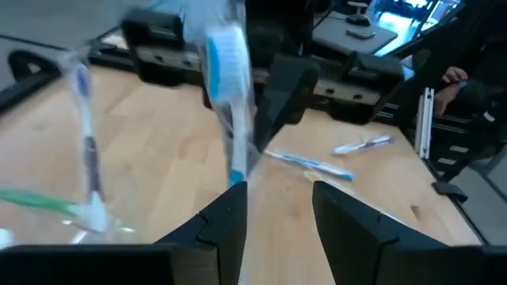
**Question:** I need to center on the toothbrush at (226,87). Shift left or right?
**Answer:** Left.

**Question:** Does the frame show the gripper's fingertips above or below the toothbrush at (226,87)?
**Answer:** Below.

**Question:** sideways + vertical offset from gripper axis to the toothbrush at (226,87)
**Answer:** 2.3 centimetres to the left, then 4.1 centimetres up.

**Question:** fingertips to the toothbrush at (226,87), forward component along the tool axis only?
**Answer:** 1.8 centimetres.

